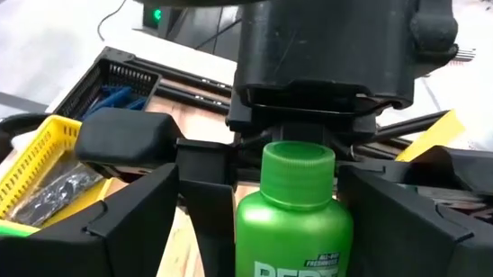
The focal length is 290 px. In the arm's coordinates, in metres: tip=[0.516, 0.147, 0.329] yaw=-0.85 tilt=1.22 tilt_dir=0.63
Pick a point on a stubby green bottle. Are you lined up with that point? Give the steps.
Stubby green bottle: at (294, 232)
Spot straight below the gripper: (259, 182)
Gap right in the image ≈ 0.005 m
Gap up in the image ≈ -0.027 m
Image right, in the arm's axes = (cos(yaw), sin(yaw)) = (cos(-0.85), sin(-0.85)) = (0.660, -0.751)
Image up, in the arm's axes = (-sin(yaw), cos(yaw)) = (0.751, 0.660)
Move = gap right × image right + gap up × image up = 0.005 × (0.660, -0.751) + (-0.027) × (0.751, 0.660) = (-0.017, -0.022) m
Goal = tip + move = (0.516, 0.147) + (-0.017, -0.022) = (0.499, 0.125) m
Distance to move = √((-0.017)² + (-0.022)²) = 0.028 m
Lined up (within 0.02 m)? 0.028 ≥ 0.02, so no
